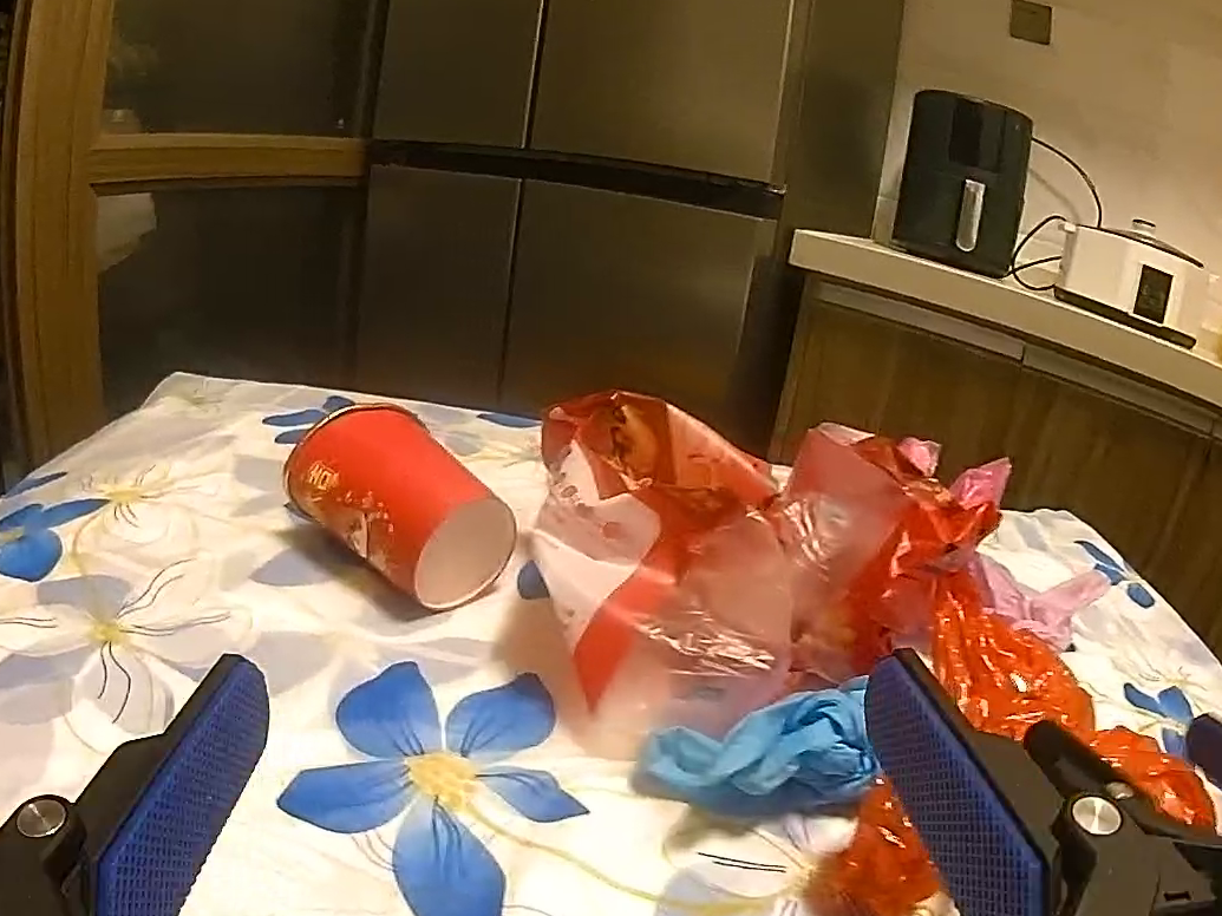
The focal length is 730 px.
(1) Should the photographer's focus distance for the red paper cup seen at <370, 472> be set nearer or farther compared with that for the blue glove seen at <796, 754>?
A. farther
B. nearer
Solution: A
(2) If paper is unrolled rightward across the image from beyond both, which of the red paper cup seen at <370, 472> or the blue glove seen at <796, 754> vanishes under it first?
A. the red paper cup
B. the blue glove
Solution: A
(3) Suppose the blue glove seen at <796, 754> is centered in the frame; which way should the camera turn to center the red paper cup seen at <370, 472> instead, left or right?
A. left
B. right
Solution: A
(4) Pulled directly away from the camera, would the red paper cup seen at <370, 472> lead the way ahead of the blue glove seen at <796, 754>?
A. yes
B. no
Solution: A
